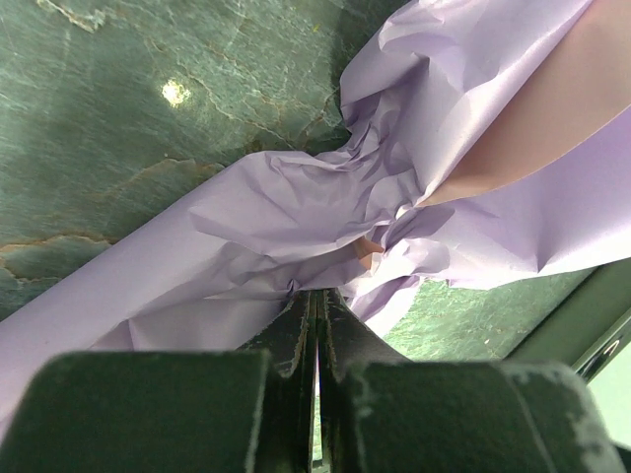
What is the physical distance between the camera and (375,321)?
16.5cm

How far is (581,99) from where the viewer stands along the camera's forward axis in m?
0.09

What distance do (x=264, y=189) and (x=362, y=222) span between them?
0.111ft

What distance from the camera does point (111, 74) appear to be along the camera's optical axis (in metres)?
0.09

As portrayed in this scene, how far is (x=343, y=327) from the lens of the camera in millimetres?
95

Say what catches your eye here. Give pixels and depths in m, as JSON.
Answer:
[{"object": "crumpled lilac paper", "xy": [296, 217], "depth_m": 0.128}]

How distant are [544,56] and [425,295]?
180 mm

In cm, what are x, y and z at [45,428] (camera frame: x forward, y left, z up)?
(3.1, 2.2, -1.5)

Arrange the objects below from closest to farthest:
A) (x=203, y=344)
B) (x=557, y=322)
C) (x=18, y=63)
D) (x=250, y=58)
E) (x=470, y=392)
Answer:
(x=470, y=392)
(x=18, y=63)
(x=250, y=58)
(x=203, y=344)
(x=557, y=322)

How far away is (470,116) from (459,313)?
240 mm

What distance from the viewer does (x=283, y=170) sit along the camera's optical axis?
0.13 m

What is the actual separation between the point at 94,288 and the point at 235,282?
42mm

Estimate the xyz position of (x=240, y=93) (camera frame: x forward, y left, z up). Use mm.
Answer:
(113, 24, 43)

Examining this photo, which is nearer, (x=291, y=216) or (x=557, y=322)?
(x=291, y=216)

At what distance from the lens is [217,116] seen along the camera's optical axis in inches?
4.45

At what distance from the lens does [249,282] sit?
0.13 meters

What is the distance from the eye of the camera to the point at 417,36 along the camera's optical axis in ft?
0.34

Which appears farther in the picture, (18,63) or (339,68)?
(339,68)
